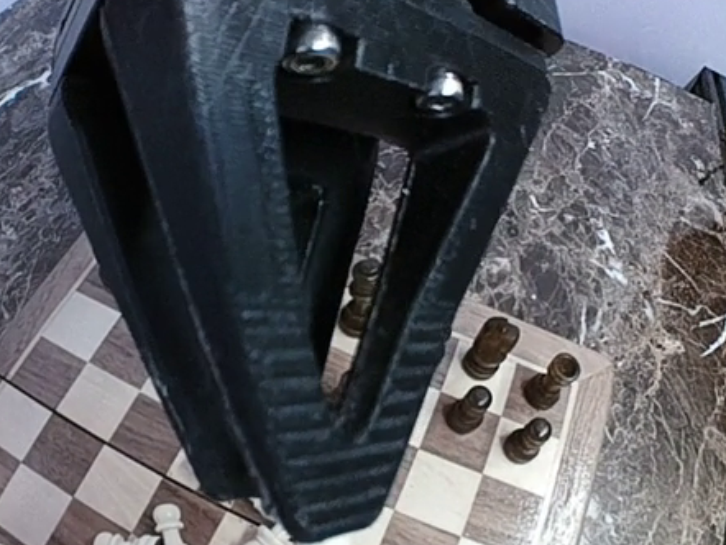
Estimate how far from the lens pixel (x=189, y=214) is. Give it in m. 0.061
distance camera pixel (x=280, y=409)
Give it in m. 0.069
i need the depth for pixel (x=22, y=340)
Give it in m. 0.239
How far from the camera would you say pixel (x=523, y=265) is, in m? 0.332
Does pixel (x=690, y=494) fall at a range of less than 0.58 m from the camera? yes
Tell me how far it is between pixel (x=56, y=294) and pixel (x=189, y=214). Give it in m. 0.238
Guess how far pixel (x=56, y=294) is from the lens. Give it in m. 0.256
camera to pixel (x=611, y=87) distance pls
Give it in m. 0.463
